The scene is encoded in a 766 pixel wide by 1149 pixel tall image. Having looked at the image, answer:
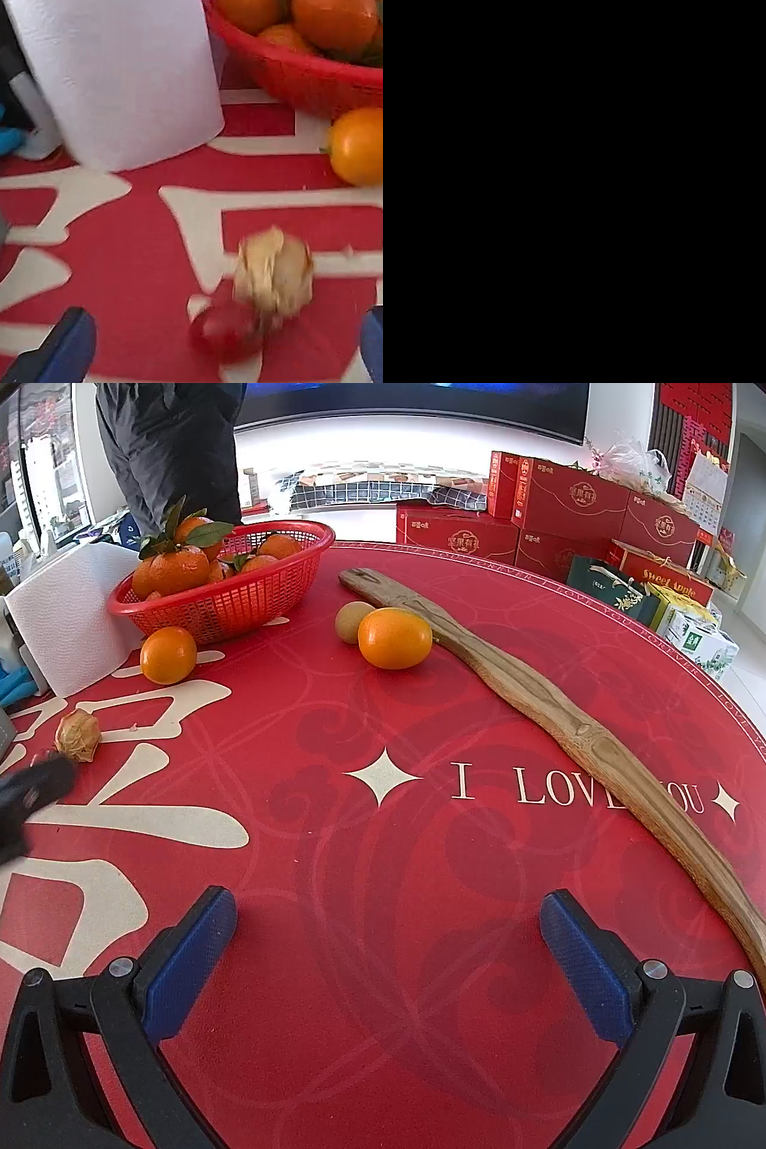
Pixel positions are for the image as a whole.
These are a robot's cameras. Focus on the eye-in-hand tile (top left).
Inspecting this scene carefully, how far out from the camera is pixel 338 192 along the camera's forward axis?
16.5cm

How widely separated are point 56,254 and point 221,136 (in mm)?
95

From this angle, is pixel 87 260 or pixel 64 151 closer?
pixel 87 260

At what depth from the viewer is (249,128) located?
0.195m

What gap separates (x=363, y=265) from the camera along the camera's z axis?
5.58 inches

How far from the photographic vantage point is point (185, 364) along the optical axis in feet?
0.417

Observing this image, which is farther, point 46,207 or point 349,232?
point 46,207

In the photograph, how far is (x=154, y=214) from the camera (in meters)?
0.169

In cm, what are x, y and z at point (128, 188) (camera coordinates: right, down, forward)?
(-2.8, -0.2, 18.0)

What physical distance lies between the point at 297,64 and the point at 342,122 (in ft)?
0.099

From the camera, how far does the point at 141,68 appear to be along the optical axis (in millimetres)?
151

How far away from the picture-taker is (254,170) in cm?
17.8

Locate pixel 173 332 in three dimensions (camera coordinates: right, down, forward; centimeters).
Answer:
(-0.7, 5.0, 13.5)

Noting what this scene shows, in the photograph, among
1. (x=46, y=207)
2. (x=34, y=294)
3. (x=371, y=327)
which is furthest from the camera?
(x=46, y=207)

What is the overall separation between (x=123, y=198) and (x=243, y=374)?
0.091 meters

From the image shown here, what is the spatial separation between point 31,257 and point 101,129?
0.063 m

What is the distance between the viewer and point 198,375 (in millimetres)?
124
